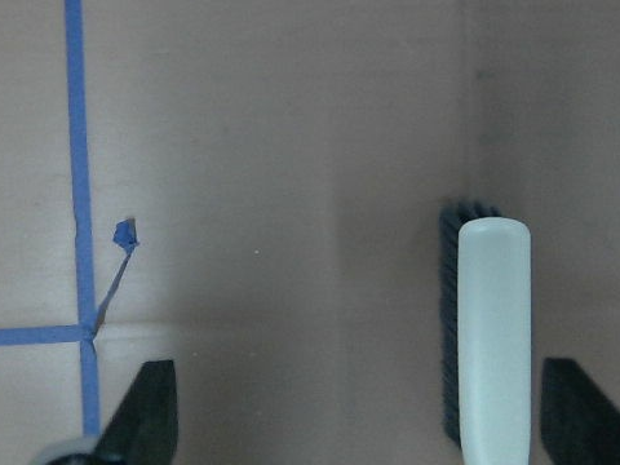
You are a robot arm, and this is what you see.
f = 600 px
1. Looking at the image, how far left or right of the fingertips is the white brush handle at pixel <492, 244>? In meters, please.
right by 0.080
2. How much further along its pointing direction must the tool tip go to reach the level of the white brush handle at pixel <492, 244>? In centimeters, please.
16.0
